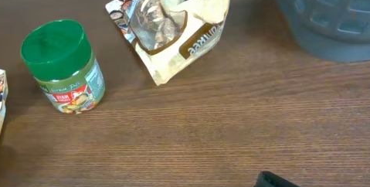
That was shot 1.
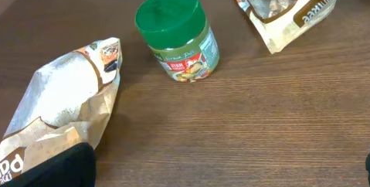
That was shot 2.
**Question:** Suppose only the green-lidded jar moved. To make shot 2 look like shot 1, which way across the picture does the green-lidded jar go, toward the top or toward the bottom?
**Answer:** Toward the bottom.

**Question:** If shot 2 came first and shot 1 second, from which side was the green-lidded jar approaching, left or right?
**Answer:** Right.

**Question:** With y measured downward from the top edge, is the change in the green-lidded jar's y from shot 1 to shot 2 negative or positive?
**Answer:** Negative.

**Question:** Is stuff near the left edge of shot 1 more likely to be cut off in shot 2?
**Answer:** No.

